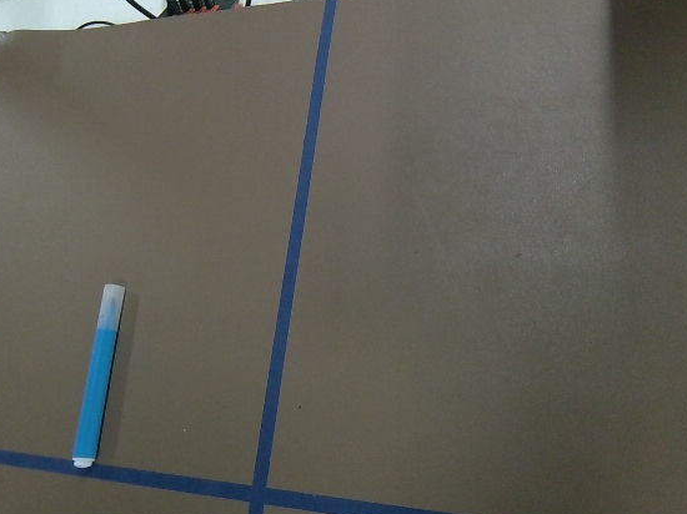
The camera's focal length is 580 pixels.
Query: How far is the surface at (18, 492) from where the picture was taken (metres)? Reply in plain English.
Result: Relative to the camera, the surface at (18, 492) sits at a depth of 0.413 metres.
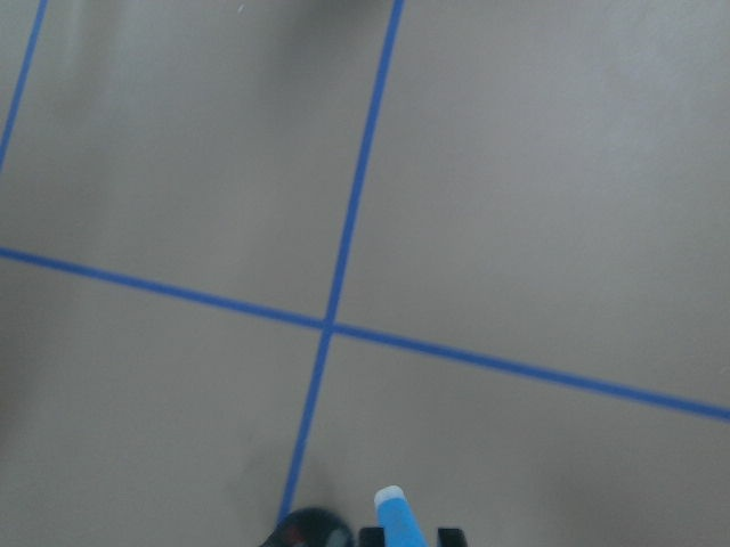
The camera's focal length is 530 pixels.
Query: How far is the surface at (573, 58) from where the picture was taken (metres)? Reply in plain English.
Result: Relative to the camera, the surface at (573, 58) sits at a depth of 0.474 metres.
